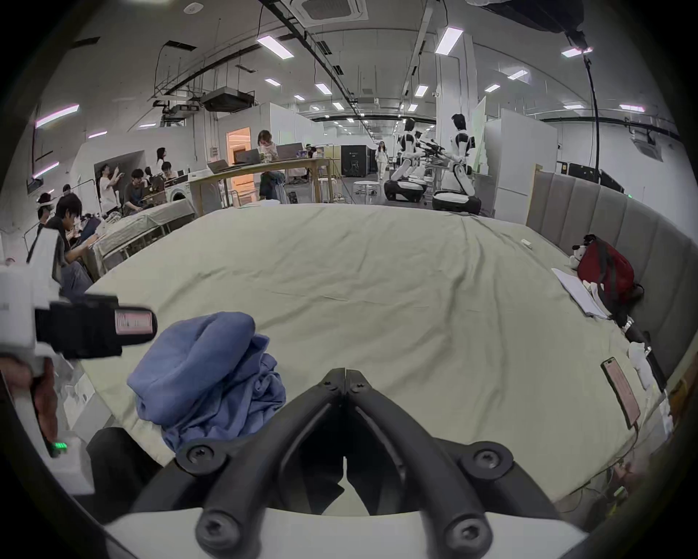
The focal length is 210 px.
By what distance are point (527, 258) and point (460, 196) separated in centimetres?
242.7

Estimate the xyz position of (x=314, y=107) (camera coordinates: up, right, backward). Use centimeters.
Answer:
(647.0, -130.9, -596.5)

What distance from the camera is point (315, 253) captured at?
0.529 m

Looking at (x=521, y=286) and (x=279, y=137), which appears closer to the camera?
(x=521, y=286)

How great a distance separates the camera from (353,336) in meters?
0.293

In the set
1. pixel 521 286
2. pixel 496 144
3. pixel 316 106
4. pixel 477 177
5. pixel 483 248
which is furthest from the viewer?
pixel 316 106

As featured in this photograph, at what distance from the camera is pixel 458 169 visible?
2351 mm

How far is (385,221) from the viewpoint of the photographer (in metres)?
0.774

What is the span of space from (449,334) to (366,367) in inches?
5.56

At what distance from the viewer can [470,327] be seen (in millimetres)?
295

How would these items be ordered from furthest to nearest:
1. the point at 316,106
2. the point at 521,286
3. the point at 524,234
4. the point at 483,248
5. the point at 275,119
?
the point at 316,106 → the point at 275,119 → the point at 524,234 → the point at 483,248 → the point at 521,286

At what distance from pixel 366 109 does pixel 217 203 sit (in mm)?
6921

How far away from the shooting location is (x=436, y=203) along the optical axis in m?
2.647

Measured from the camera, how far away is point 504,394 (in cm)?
18.9

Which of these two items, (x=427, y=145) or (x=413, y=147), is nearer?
(x=427, y=145)

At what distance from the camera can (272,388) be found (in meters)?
0.184

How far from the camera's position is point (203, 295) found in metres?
0.370

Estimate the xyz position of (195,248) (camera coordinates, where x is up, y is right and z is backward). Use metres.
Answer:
(0.109, -0.539, -0.594)

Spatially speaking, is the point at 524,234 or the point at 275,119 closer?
the point at 524,234

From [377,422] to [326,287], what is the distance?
0.338 meters

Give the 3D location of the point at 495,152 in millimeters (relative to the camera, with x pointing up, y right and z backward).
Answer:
(1884, 2165, -2175)

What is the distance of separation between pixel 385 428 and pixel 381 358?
206 millimetres

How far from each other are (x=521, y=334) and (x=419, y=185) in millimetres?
3661
